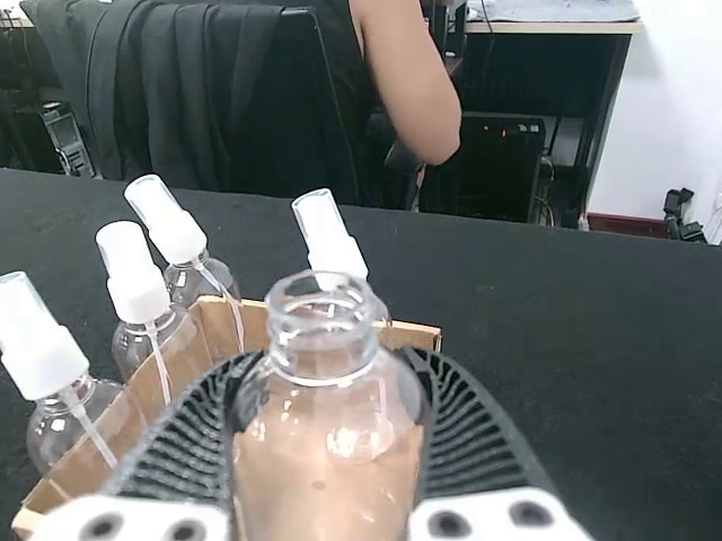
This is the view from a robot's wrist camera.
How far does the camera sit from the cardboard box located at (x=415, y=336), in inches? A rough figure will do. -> 11 in.
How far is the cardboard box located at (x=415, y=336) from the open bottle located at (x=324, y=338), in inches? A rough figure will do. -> 7 in.
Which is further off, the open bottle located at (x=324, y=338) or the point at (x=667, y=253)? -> The point at (x=667, y=253).
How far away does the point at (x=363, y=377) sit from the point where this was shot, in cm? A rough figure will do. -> 11 cm.
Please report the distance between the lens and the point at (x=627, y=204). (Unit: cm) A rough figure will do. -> 165 cm.
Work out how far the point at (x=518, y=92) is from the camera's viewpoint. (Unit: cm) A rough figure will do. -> 153 cm.
